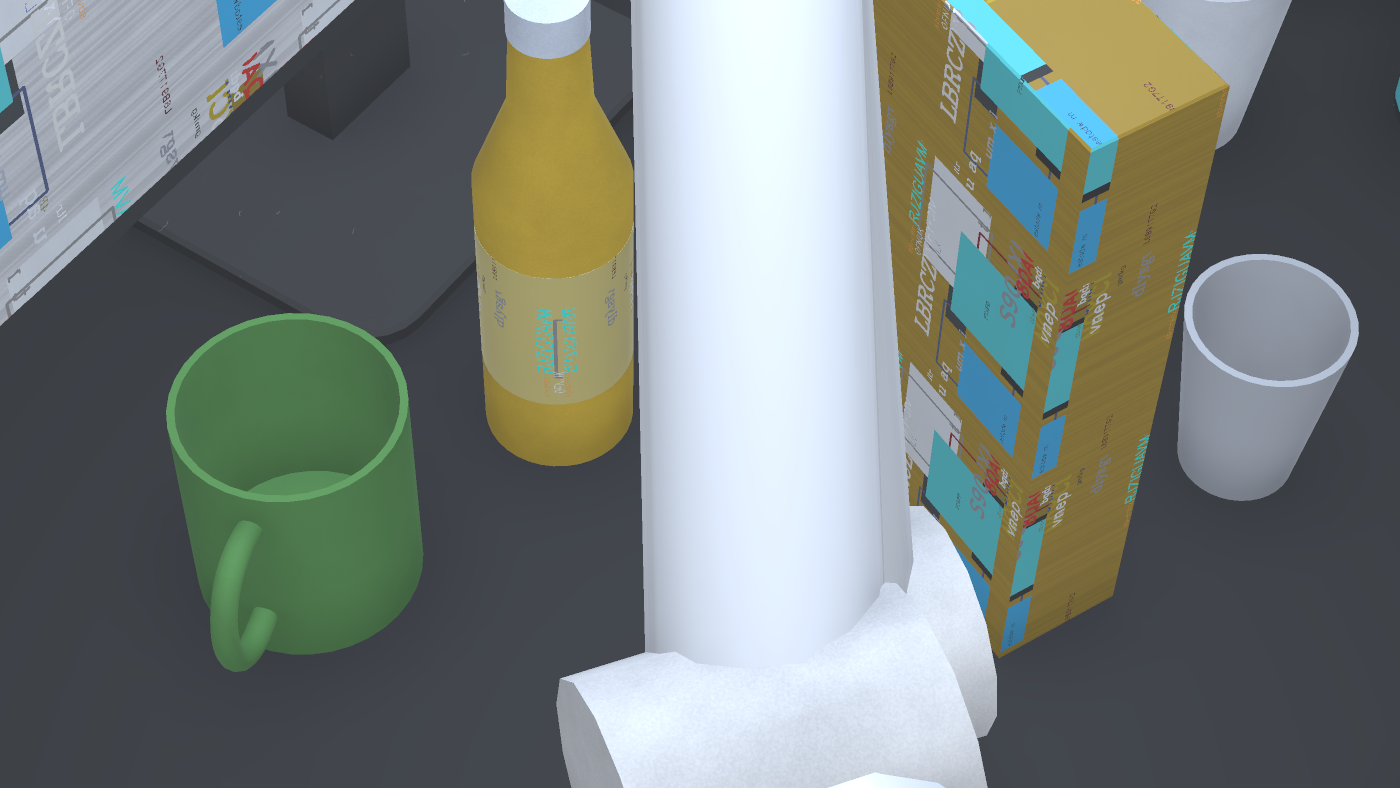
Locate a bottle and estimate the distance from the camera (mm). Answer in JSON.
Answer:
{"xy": [554, 248], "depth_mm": 1058}

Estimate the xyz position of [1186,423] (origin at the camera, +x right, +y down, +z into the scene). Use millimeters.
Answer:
(191, 12, 1140)

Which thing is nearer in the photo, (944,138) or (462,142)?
(944,138)

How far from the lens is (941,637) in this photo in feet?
3.108

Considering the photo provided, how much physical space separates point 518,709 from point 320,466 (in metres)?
0.136

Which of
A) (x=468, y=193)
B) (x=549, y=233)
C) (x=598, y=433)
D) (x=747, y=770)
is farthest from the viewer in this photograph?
(x=468, y=193)

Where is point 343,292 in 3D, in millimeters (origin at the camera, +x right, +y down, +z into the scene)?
(-148, -42, 1203)

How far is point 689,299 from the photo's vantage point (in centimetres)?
75.2

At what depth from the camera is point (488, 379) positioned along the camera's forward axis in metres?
1.145

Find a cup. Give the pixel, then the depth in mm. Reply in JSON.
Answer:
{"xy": [1266, 340], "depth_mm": 1152}

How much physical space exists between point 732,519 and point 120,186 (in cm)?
45.3

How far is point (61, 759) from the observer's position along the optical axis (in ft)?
3.518

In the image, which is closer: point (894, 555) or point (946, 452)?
point (894, 555)

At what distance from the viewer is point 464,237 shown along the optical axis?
4.012ft

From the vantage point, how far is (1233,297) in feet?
3.725

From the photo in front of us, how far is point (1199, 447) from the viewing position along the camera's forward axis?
1140 mm

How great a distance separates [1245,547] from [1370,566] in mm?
49

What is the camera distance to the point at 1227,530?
45.18 inches

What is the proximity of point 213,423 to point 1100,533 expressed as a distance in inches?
13.25
